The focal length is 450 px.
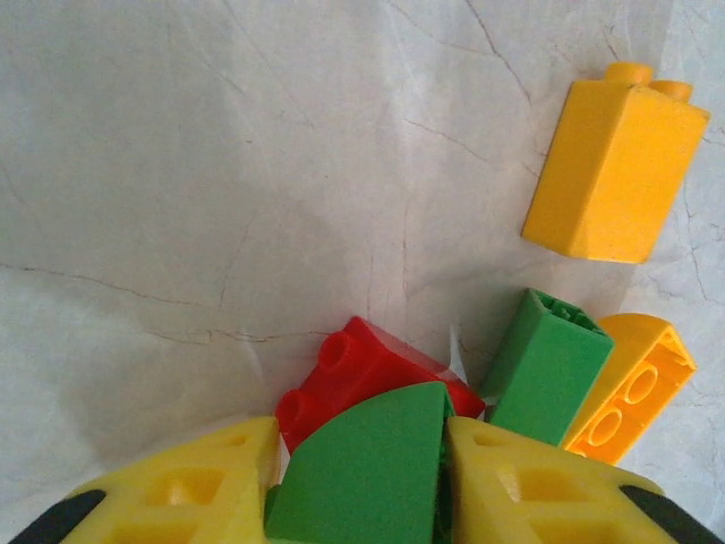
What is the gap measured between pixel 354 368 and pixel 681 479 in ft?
0.773

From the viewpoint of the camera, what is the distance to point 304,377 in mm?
102

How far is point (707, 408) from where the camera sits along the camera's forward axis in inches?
8.15

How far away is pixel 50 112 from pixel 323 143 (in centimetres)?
4.3

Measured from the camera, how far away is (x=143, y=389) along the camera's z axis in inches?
3.41

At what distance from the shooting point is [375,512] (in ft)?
0.226

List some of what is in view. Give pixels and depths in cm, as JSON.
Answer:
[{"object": "red brick", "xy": [356, 379], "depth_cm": 8.9}, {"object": "bench", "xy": [171, 170], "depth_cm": 7.4}, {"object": "green brick", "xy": [364, 487], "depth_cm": 7.3}]

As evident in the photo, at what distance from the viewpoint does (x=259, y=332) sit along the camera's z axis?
0.304 ft

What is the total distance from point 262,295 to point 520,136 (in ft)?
0.223

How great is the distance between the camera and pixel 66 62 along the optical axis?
2.47 inches

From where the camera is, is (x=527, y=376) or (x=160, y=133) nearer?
(x=160, y=133)

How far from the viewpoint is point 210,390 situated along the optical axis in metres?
0.093

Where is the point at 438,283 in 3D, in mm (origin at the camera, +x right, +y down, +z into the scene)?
(20, 3, 108)

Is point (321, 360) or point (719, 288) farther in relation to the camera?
point (719, 288)

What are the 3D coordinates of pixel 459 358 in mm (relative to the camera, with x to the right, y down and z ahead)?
(28, 23, 121)

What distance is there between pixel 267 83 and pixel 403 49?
0.027m

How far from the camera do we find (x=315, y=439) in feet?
0.274

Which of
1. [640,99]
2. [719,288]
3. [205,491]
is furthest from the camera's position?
[719,288]
